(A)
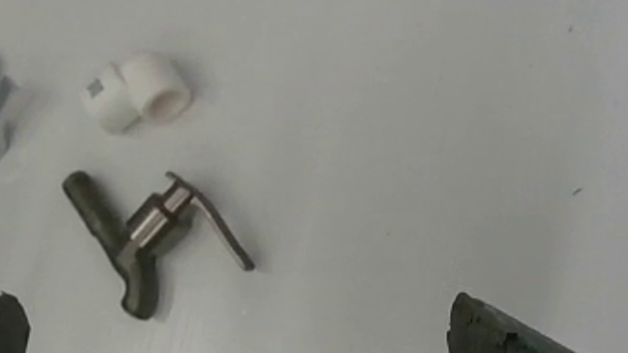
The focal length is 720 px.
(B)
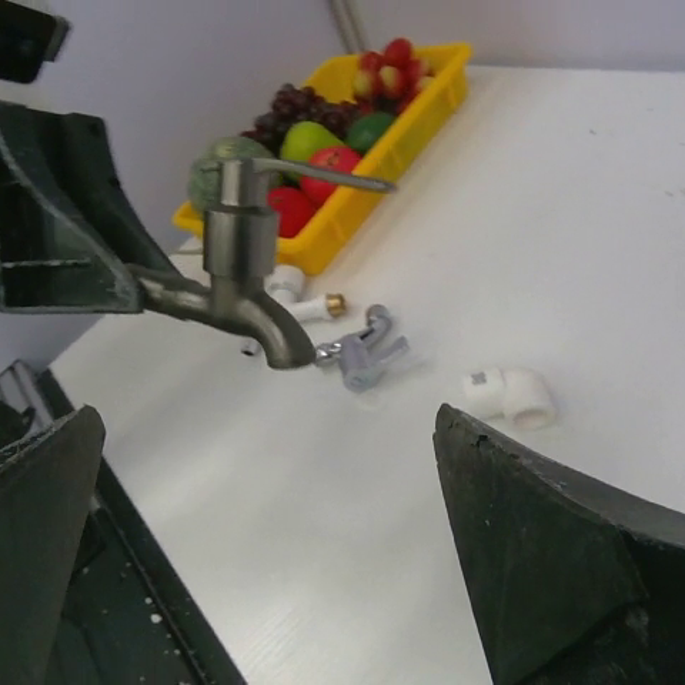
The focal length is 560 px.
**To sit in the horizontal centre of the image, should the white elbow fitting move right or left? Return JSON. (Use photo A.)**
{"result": "right"}

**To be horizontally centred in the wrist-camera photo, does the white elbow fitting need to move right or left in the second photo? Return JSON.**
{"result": "left"}

